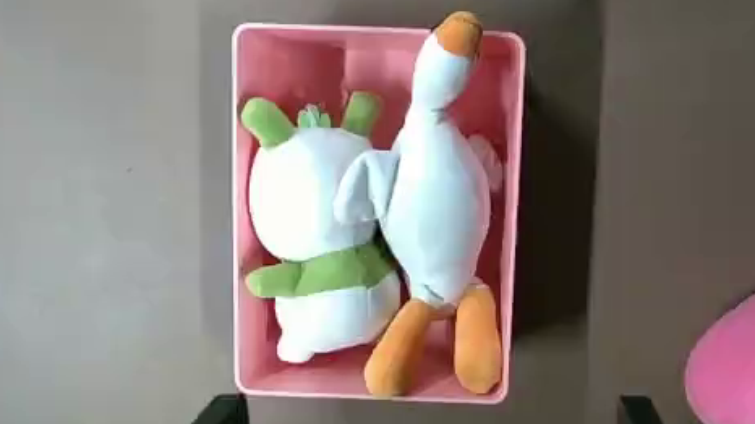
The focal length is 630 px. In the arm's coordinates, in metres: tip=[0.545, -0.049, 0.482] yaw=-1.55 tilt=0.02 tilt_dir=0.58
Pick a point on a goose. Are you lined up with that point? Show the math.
Goose: pixel (436, 196)
Where the gripper would land: (468, 199)
Offset right in the picture ≈ -0.027 m
Offset up in the picture ≈ 0.005 m
Picture right, in the arm's axes = (cos(yaw), sin(yaw)) = (cos(-1.55), sin(-1.55)) = (0.021, -1.000)
Picture up, in the arm's axes = (-sin(yaw), cos(yaw)) = (1.000, 0.021)
Move = offset right × picture right + offset up × picture up = -0.027 × (0.021, -1.000) + 0.005 × (1.000, 0.021) = (0.004, 0.027) m
Goal = tip + move = (0.545, -0.049) + (0.004, 0.027) = (0.549, -0.022) m
Length of the move = √(0.004² + 0.027²) = 0.027 m
Lined up (within 0.02 m)? 0.027 ≥ 0.02, so no
